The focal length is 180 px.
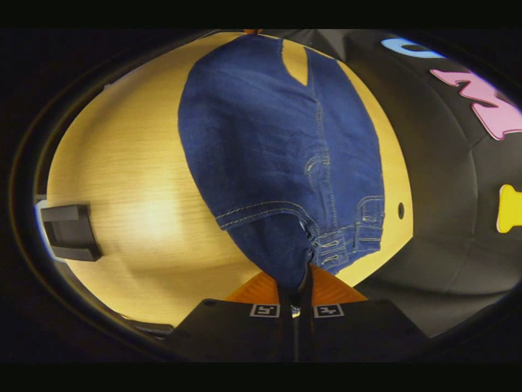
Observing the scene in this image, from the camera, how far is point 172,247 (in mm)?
154

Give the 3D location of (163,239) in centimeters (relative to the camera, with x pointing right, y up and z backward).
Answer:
(-10.1, -4.7, -15.1)

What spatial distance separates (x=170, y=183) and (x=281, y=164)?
0.120 metres

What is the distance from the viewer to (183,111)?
0.150 metres

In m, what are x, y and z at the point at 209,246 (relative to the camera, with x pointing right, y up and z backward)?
(-0.054, -0.057, -0.167)

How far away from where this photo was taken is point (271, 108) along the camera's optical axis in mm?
195

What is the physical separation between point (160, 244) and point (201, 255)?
0.046m

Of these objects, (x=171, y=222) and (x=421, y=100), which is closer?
(x=171, y=222)

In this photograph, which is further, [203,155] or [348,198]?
[348,198]

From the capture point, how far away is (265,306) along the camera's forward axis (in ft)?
0.233

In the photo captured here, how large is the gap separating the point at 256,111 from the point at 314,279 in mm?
201

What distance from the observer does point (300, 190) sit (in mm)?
194

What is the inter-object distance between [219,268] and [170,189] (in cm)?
10.5

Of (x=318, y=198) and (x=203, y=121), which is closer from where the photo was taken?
(x=203, y=121)

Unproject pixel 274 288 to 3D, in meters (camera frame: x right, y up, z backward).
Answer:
(0.006, -0.068, -0.099)

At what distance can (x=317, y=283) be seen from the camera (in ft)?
0.318

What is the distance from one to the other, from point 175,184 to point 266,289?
0.132 meters

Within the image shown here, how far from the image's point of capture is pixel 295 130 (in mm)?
211

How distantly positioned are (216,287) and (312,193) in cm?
17.1

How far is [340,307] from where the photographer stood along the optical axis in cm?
6.0

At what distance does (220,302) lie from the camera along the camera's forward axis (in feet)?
0.238
